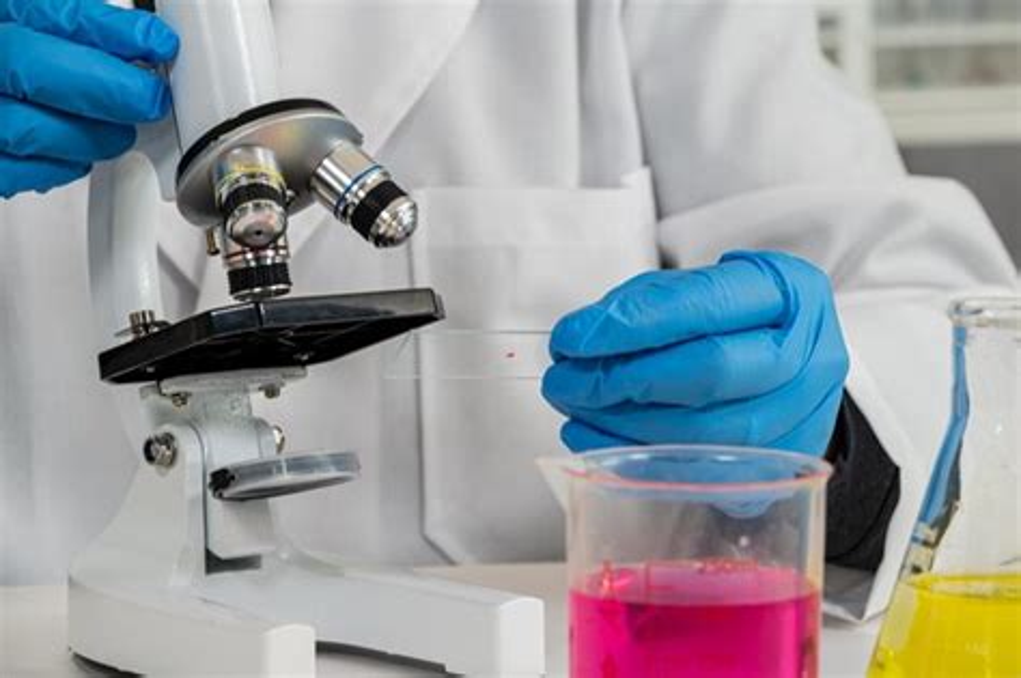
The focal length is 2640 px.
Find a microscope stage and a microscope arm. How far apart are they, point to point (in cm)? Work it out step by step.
Microscope stage: pixel (272, 336), depth ≈ 84.0 cm
Microscope arm: pixel (123, 244), depth ≈ 90.3 cm
Offset across the image ≈ 6.5 cm
Depth offset = 90.3 - 84.0 = 6.3 cm
Straight-line distance = √(offset across the image² + depth offset²) = √(6.5² + 6.3²) = 9.1 cm
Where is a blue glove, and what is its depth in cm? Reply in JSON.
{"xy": [703, 358], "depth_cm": 87.8}
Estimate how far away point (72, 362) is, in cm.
111.6
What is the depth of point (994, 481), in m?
0.789
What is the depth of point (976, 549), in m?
0.783
